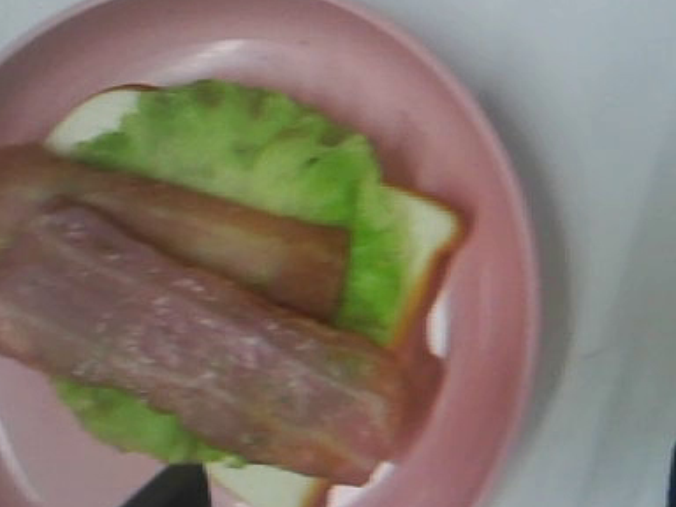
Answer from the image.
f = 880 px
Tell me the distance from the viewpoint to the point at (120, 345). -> about 27.0 centimetres
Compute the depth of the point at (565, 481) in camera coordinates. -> about 26.8 centimetres
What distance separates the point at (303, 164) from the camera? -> about 26.2 centimetres
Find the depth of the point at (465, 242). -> about 26.9 centimetres
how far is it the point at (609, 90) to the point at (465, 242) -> about 6.7 centimetres
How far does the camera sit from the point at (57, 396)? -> about 29.9 centimetres
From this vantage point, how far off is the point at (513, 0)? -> about 28.4 centimetres
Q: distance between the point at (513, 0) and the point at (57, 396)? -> about 19.7 centimetres
